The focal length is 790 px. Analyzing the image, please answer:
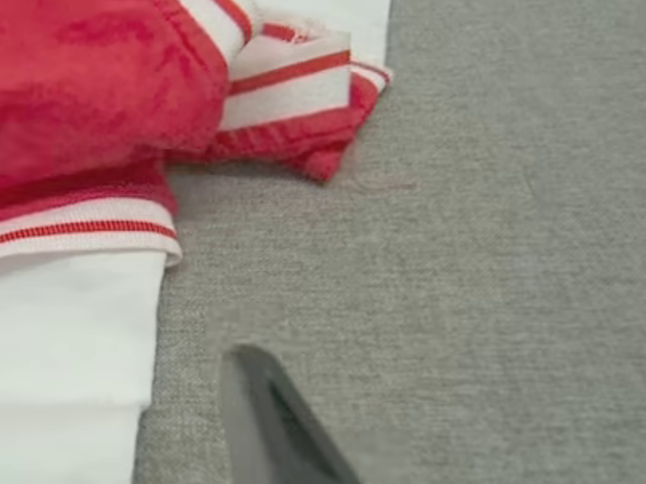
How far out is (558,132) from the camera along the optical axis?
0.247 meters

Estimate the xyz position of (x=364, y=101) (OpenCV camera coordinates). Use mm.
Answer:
(10, -38, 233)

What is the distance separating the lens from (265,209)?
0.678 ft

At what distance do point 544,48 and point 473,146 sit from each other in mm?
64

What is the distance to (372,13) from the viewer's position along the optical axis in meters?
0.291

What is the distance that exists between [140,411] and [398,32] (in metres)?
0.175

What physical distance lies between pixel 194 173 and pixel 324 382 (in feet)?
0.235

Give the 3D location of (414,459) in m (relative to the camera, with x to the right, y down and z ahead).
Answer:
(0.017, 0.041, 0.162)

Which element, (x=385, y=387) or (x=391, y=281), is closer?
(x=385, y=387)

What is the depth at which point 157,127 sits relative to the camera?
0.178m

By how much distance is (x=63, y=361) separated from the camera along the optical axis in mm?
154

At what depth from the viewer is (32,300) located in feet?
0.536

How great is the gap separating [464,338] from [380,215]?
40 millimetres

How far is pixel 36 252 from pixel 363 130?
0.105m

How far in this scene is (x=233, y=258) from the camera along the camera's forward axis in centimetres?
19.2

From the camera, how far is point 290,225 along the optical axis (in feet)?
0.667

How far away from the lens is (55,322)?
16.1 cm

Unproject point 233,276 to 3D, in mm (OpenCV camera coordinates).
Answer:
(-20, 8, 188)

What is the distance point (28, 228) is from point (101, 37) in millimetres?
49
